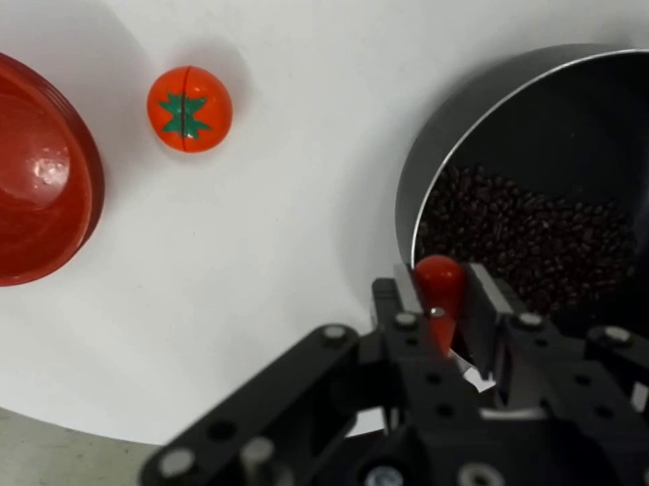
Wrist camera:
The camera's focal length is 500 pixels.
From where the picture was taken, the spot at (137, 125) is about 39 centimetres away.
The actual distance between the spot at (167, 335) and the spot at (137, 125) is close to 20 centimetres.
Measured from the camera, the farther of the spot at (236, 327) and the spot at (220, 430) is the spot at (236, 327).
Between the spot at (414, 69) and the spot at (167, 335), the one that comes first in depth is the spot at (414, 69).
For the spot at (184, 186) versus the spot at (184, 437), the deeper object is the spot at (184, 186).
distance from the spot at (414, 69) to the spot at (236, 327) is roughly 28 centimetres
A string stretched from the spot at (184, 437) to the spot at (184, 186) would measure 34 centimetres.
